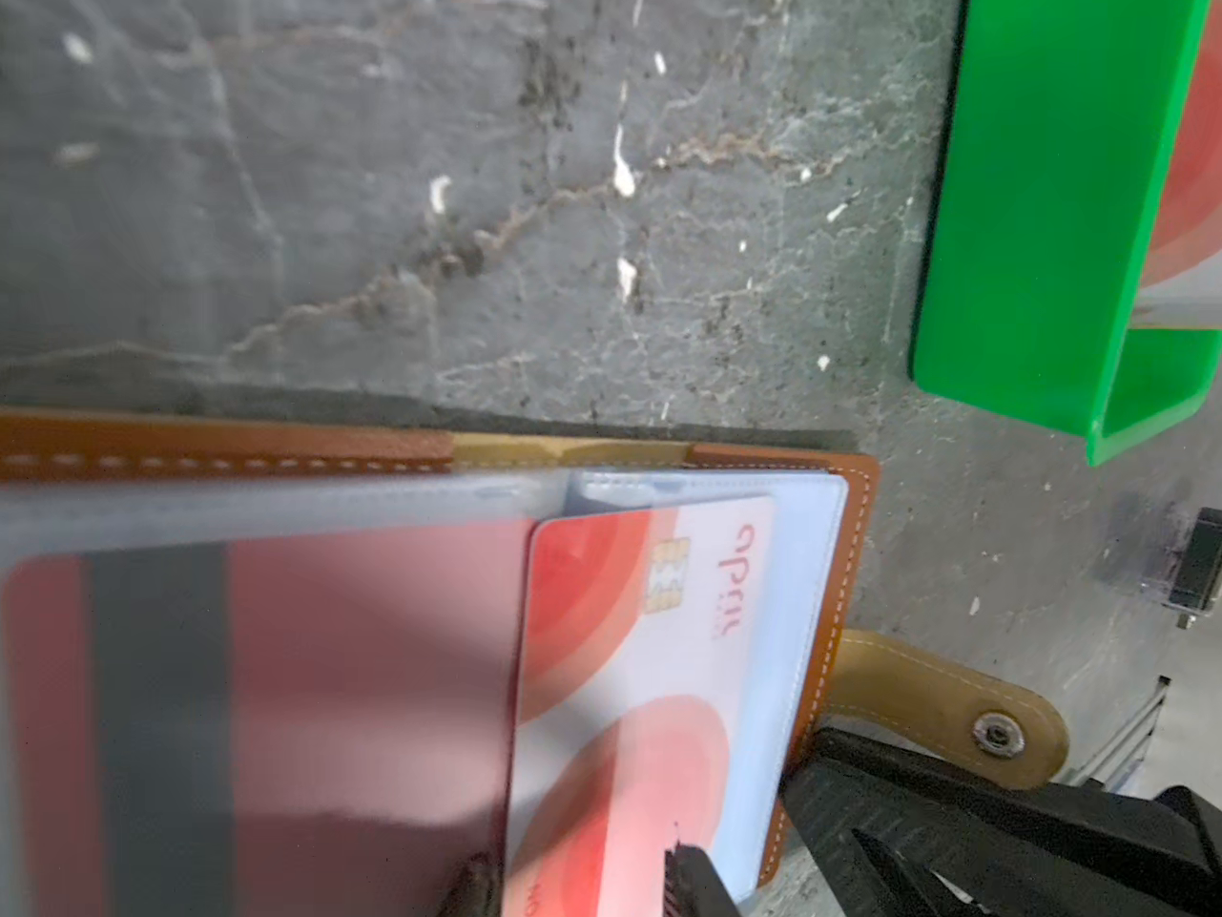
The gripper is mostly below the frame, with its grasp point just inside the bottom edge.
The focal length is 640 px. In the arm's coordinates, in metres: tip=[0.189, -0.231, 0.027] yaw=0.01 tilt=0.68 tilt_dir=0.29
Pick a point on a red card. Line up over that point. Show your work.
Red card: at (267, 730)
Spot straight below the gripper: (543, 858)
Error right in the image ~ -0.037 m
Error up in the image ~ 0.036 m
Image right, in the arm's axes = (cos(yaw), sin(yaw)) = (cos(0.01), sin(0.01)) = (1.000, 0.010)
Image up, in the arm's axes = (-sin(yaw), cos(yaw)) = (-0.010, 1.000)
Move = error right * image right + error up * image up = -0.037 * (1.000, 0.010) + 0.036 * (-0.010, 1.000) = (-0.037, 0.036) m
Target = tip + move = (0.189, -0.231) + (-0.037, 0.036) = (0.152, -0.195) m
Length of the move = sqrt((-0.037)**2 + 0.036**2) = 0.052 m
Already lined up (within 0.02 m)? 0.052 >= 0.02, so no
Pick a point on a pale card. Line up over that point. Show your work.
Pale card: at (625, 781)
Spot straight below the gripper: (543, 858)
Error right in the image ~ 0.016 m
Error up in the image ~ 0.006 m
Image right, in the arm's axes = (cos(yaw), sin(yaw)) = (cos(0.01), sin(0.01)) = (1.000, 0.010)
Image up, in the arm's axes = (-sin(yaw), cos(yaw)) = (-0.010, 1.000)
Move = error right * image right + error up * image up = 0.016 * (1.000, 0.010) + 0.006 * (-0.010, 1.000) = (0.016, 0.006) m
Target = tip + move = (0.189, -0.231) + (0.016, 0.006) = (0.205, -0.225) m
Length of the move = sqrt(0.016**2 + 0.006**2) = 0.017 m
Already lined up (within 0.02 m)? 0.017 < 0.02, so yes
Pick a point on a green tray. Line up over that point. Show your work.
Green tray: at (1040, 237)
Spot straight below the gripper: (543, 858)
Error right in the image ~ 0.100 m
Error up in the image ~ 0.090 m
Image right, in the arm's axes = (cos(yaw), sin(yaw)) = (cos(0.01), sin(0.01)) = (1.000, 0.010)
Image up, in the arm's axes = (-sin(yaw), cos(yaw)) = (-0.010, 1.000)
Move = error right * image right + error up * image up = 0.100 * (1.000, 0.010) + 0.090 * (-0.010, 1.000) = (0.099, 0.091) m
Target = tip + move = (0.189, -0.231) + (0.099, 0.091) = (0.288, -0.140) m
Length of the move = sqrt(0.099**2 + 0.091**2) = 0.134 m
Already lined up (within 0.02 m)? 0.134 >= 0.02, so no
